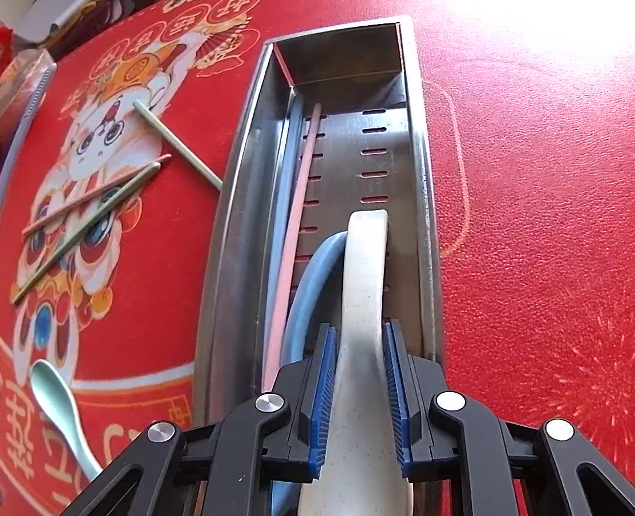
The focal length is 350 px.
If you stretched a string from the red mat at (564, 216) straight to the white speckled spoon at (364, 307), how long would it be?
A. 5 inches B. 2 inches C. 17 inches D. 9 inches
A.
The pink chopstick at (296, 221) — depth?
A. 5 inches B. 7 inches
B.
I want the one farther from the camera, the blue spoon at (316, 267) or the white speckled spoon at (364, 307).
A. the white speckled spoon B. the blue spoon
B.
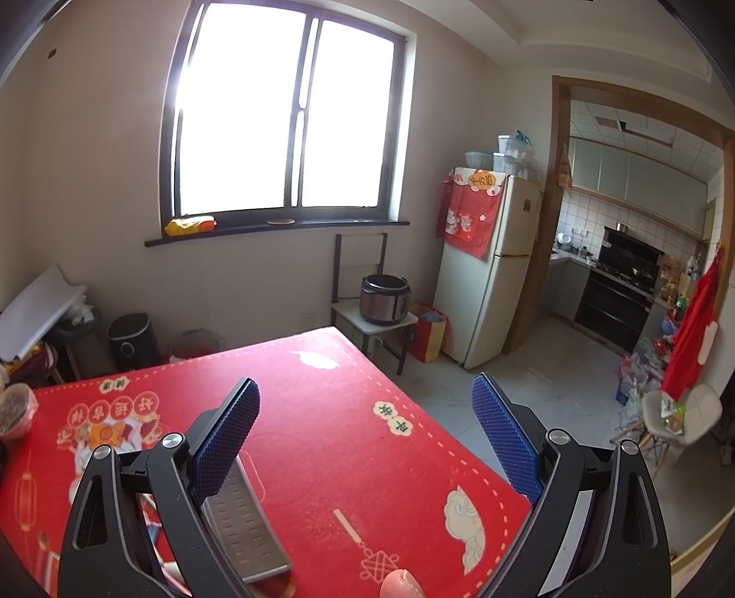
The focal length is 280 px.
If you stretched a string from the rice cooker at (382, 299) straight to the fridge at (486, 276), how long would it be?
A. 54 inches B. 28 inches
B.
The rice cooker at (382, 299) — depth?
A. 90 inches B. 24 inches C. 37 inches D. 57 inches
D.
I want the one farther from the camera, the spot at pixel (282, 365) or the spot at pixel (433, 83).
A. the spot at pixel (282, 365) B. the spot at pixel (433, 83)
B.
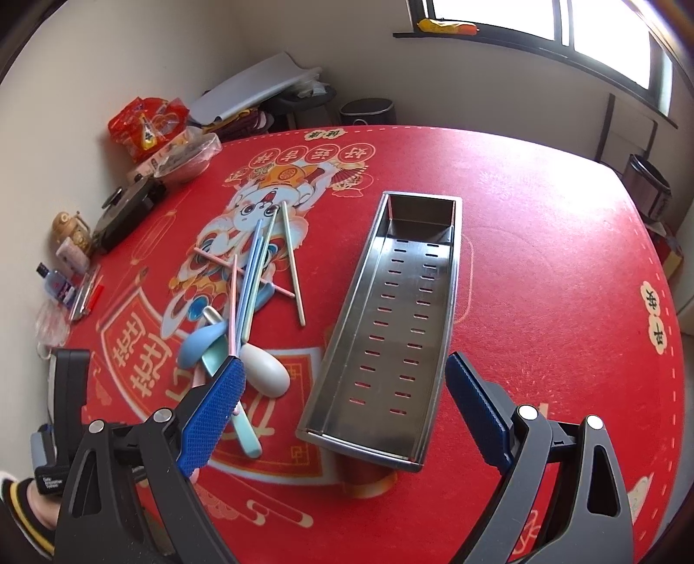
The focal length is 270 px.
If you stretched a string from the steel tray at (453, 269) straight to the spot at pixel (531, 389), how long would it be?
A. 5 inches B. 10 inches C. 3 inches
A.
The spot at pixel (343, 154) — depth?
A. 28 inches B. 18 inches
B.
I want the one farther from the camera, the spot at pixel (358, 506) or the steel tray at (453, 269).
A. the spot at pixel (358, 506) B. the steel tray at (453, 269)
B.
